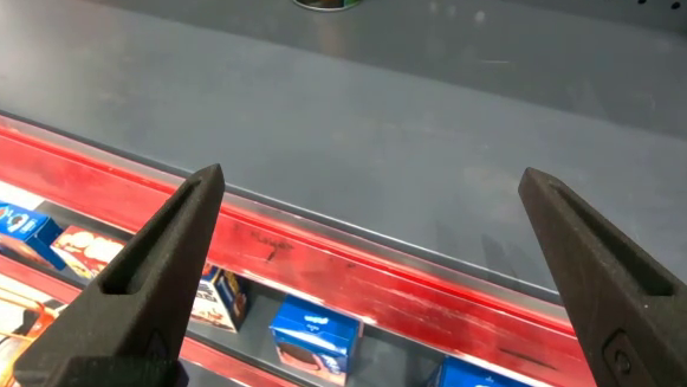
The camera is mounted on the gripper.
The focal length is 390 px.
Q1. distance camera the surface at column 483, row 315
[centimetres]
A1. 17.0

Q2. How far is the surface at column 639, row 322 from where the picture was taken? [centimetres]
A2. 7.3

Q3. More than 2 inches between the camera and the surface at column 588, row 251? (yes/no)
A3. Yes.

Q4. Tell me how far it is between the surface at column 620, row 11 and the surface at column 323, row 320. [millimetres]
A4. 414

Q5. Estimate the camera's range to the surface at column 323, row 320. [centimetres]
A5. 42.8

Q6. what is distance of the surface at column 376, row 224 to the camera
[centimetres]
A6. 18.5

